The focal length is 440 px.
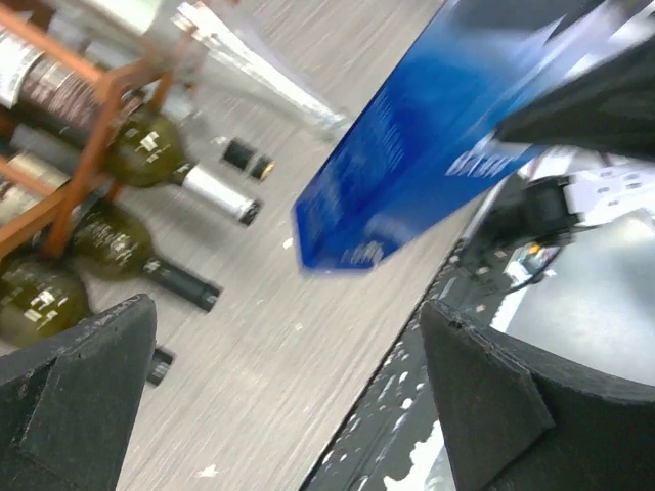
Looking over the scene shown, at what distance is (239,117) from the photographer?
1.906 feet

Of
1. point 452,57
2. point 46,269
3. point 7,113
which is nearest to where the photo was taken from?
point 452,57

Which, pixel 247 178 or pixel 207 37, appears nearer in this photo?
pixel 207 37

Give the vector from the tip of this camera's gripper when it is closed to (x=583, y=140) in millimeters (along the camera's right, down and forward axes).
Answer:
(111, -59, 26)

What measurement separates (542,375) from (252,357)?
474mm

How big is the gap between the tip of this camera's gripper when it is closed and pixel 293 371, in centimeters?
41.4

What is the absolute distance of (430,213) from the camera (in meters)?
0.254

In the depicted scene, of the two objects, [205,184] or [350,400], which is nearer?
[205,184]

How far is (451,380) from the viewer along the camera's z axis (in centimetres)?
12.0

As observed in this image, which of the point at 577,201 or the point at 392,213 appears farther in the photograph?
the point at 577,201

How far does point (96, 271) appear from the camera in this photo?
392 mm

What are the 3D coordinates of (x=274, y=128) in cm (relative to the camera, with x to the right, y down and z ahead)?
(-7.2, -15.9, 59.7)

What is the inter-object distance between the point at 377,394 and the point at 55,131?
463 mm

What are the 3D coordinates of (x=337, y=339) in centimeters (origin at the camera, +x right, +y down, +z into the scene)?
(1.2, 12.0, 56.9)

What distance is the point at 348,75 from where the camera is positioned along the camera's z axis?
0.660m

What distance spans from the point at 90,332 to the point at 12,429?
3.2cm

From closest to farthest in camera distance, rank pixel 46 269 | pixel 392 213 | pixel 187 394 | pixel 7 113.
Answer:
pixel 392 213, pixel 46 269, pixel 7 113, pixel 187 394

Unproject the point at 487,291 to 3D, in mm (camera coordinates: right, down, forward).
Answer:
(233, 67, 666)

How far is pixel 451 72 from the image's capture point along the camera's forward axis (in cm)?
20.9

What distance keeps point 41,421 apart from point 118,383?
35 mm

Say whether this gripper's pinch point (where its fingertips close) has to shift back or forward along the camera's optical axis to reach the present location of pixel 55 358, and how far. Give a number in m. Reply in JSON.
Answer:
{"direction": "back", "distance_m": 0.064}

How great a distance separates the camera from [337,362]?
563 millimetres

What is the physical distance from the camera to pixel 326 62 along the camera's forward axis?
0.650 metres

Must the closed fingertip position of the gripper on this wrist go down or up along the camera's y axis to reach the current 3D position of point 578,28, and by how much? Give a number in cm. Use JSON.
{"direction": "up", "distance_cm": 10.5}

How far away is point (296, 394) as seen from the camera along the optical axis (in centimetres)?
53.4

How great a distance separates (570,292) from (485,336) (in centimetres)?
71.6

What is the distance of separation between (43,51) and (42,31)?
84 mm
